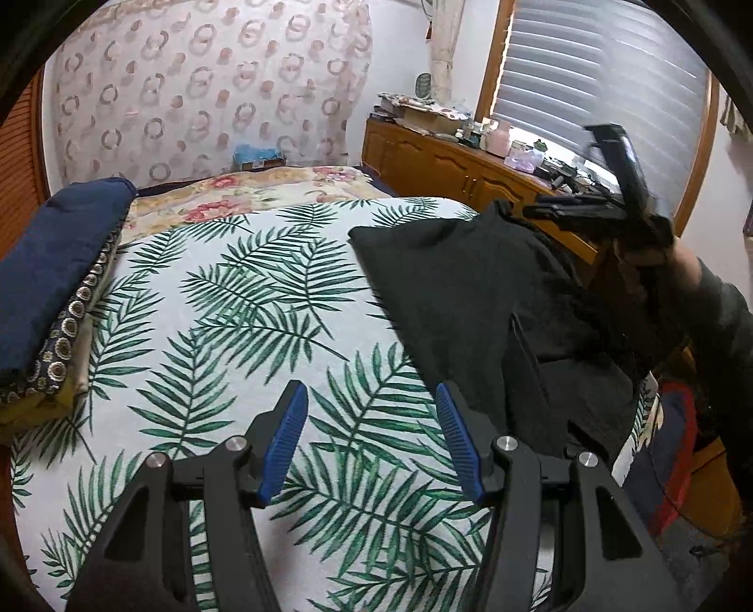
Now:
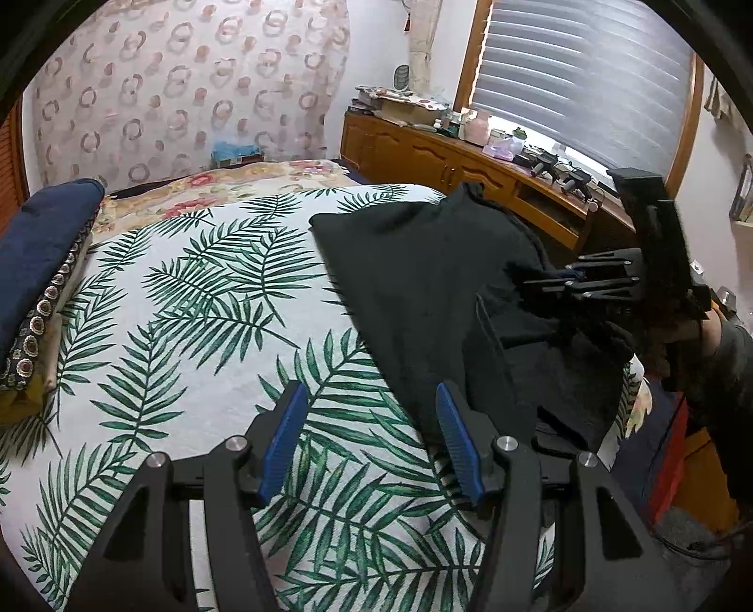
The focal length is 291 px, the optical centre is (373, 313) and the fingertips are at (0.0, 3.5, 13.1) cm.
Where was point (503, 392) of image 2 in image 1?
[540, 408]
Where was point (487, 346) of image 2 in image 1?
[525, 363]
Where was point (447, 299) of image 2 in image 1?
[486, 316]
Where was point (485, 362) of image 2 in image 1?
[523, 378]
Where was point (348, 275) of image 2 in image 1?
[390, 289]
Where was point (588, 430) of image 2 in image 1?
[609, 442]
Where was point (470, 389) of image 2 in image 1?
[509, 404]
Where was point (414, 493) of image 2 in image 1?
[458, 497]
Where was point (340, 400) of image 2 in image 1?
[389, 412]
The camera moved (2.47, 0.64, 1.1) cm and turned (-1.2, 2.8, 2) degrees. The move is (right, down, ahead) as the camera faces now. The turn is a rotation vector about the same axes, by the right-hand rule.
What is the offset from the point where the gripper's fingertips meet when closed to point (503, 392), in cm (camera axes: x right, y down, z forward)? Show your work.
Match in image 1: (540, 408)
Lens distortion: too large to triangulate
Estimated depth ~ 16.2 cm
Right of the camera ~ 8.0 cm
Down from the camera ~ 4.9 cm
From the fingertips = (right, down, depth) - fingertips = (8.0, 4.9, 16.2) - (0.0, 3.5, 13.1) = (8.0, 1.4, 3.1) cm
Between the fingers? no
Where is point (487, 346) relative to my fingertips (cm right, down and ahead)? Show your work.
Match in image 1: (525, 363)
Lens distortion: too large to triangulate
Estimated depth ~ 18.6 cm
Right of the camera ~ 7.8 cm
Down from the camera ~ 2.3 cm
From the fingertips = (right, down, depth) - fingertips = (7.8, 2.3, 18.6) - (0.0, 3.5, 13.1) = (7.8, -1.2, 5.5) cm
Between the fingers? no
